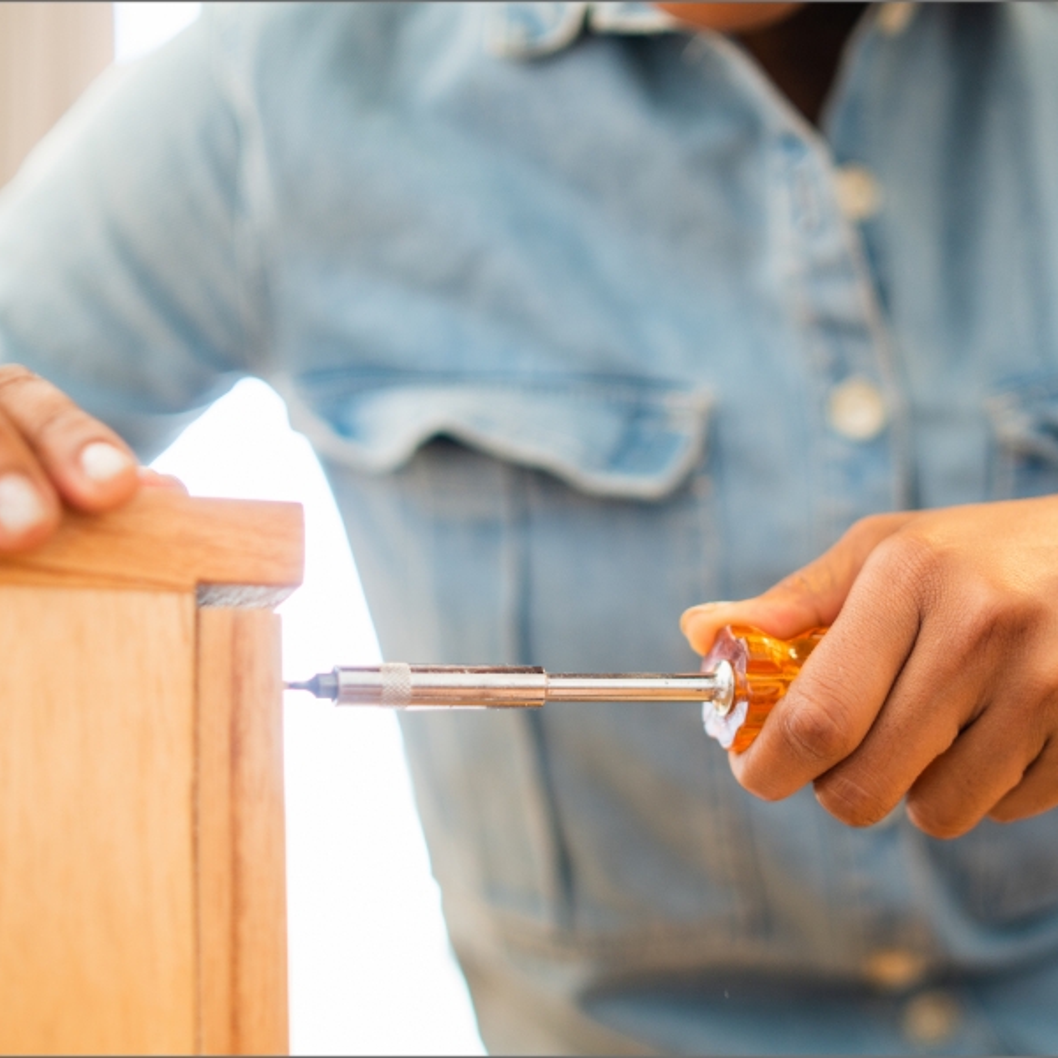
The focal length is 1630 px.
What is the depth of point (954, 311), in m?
0.561
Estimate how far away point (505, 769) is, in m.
0.553
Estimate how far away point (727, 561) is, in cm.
53.8
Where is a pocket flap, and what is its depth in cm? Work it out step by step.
Location: (512, 424)
Edge pixels: (288, 402), (702, 436)
Size in the image = sqrt((702 - 288)^2 + (436 - 402)^2) = 415 px
Physical size ≈ 13.9 cm
Depth = focal length * physical size / size in the image = 1630 * 13.9 / 415 = 54.6 cm
